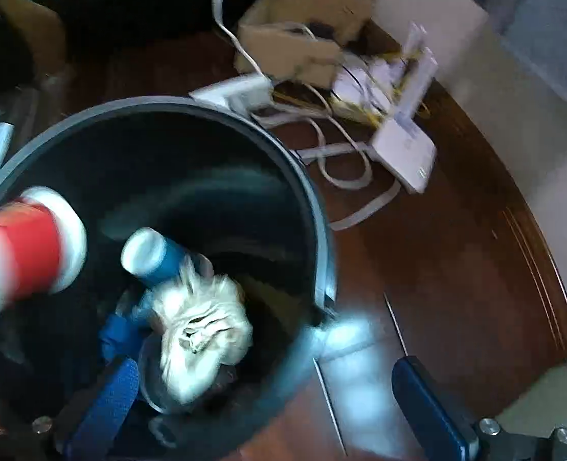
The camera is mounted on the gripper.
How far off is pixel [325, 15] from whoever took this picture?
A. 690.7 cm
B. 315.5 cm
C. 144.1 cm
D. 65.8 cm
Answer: D. 65.8 cm
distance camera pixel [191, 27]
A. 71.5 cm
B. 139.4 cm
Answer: A. 71.5 cm
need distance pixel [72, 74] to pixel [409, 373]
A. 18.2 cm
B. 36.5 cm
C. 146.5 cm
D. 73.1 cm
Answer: D. 73.1 cm
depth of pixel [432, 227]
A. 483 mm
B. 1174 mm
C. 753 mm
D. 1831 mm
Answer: A. 483 mm
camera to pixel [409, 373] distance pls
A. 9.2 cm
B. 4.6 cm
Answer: A. 9.2 cm
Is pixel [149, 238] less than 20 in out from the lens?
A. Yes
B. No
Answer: A. Yes
